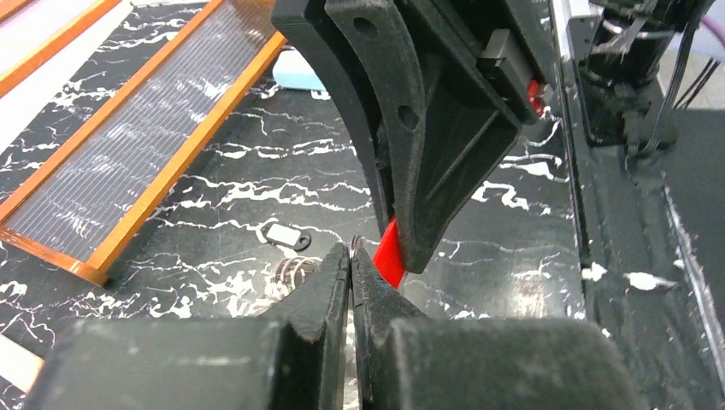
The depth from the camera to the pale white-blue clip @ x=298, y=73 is 44 centimeters.
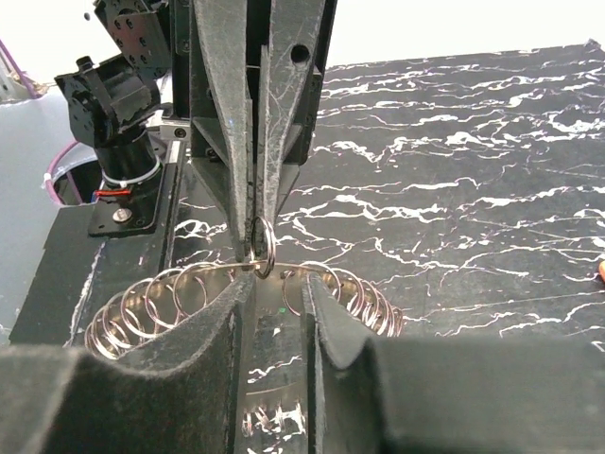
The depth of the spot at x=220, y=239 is 41 centimeters.
